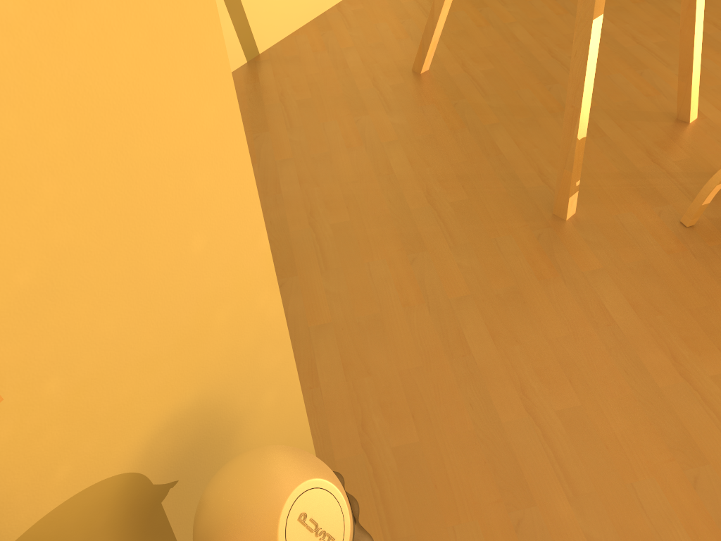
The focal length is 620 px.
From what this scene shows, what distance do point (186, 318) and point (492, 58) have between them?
223cm

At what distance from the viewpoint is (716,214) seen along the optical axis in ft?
6.19

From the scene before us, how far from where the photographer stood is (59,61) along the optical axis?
1.84 ft

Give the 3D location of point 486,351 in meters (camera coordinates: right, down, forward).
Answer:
(0.32, 0.20, 1.58)

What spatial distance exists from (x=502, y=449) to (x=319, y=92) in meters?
1.70

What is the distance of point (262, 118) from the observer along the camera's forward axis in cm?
244

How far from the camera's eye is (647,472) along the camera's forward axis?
4.35 feet

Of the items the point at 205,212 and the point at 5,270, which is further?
the point at 205,212

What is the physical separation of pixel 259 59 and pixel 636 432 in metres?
2.20

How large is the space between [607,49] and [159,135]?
249 cm

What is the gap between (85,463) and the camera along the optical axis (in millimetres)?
774

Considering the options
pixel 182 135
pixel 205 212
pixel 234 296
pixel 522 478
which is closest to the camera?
pixel 182 135

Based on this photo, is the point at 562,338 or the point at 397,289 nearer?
the point at 562,338

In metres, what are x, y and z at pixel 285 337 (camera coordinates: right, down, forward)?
(-0.13, 0.12, 1.09)

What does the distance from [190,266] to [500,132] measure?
1.71 metres

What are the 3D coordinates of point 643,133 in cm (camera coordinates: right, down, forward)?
(100, -49, 221)

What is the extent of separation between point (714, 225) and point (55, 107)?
185cm

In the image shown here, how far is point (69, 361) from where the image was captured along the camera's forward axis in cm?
69

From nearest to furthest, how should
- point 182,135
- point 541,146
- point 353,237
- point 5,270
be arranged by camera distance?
point 5,270
point 182,135
point 353,237
point 541,146

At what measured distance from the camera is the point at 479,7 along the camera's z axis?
3061 millimetres

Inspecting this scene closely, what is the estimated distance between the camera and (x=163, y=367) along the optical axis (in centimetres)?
84

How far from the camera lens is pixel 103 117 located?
2.04 ft
